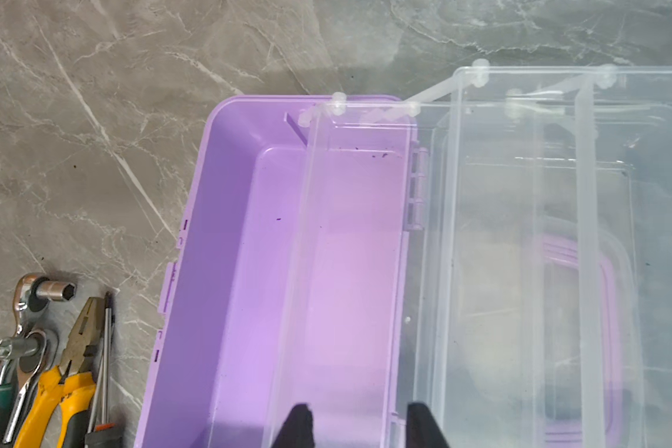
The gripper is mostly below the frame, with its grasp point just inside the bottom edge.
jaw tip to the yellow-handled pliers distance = 34.1 cm.
